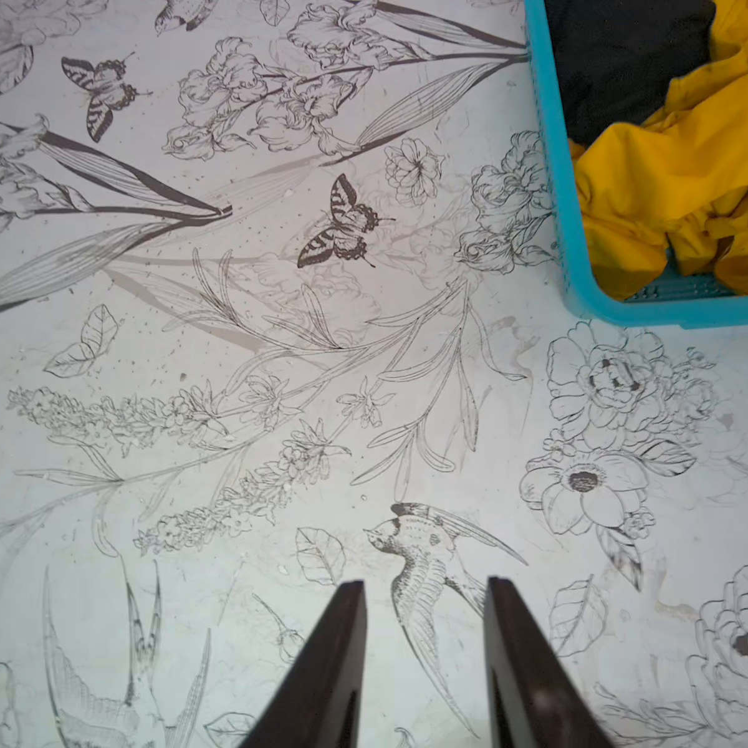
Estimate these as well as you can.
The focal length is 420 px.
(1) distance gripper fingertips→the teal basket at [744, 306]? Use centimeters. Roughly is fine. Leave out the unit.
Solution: 26
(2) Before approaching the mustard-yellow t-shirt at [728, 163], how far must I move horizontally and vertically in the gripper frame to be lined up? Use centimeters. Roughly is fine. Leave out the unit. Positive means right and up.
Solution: 19, 8
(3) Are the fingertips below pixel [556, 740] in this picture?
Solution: no
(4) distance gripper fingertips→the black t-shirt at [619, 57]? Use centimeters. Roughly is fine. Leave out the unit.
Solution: 36
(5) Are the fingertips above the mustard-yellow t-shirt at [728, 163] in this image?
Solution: no
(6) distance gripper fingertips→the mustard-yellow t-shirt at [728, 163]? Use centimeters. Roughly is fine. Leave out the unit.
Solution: 30
